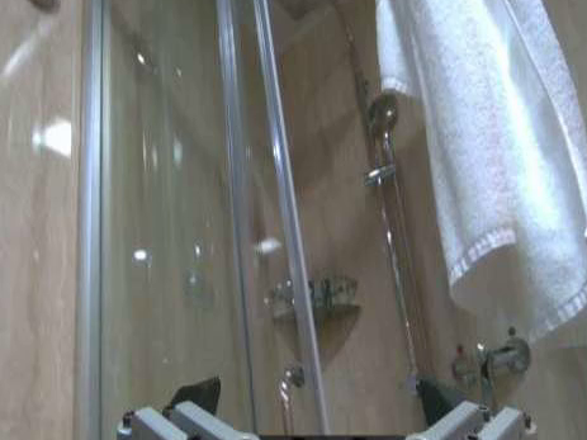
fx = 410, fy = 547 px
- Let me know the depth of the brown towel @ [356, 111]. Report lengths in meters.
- There isn't a brown towel in this view.
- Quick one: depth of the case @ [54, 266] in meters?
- I can't tell, because I don't see any case.
- How far away does the towel @ [497, 132] sit from the point where this was shot in meters?
- About 0.498 m from the camera.
- What is the true 3D distance from the spot at [491, 345] to the spot at [58, 1] in meters?
- About 1.282 m, straight-line.
